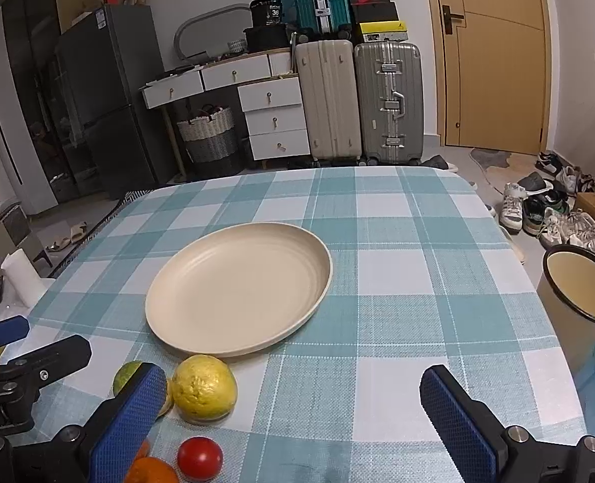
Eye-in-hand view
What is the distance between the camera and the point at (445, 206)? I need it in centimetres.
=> roughly 42.8cm
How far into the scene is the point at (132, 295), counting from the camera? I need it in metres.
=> roughly 0.352m
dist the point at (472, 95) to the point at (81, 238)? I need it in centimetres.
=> roughly 302.1cm
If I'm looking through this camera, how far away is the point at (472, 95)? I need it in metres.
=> roughly 1.937m
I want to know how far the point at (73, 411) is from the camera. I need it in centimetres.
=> roughly 21.3cm
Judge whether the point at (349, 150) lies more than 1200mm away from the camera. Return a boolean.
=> true
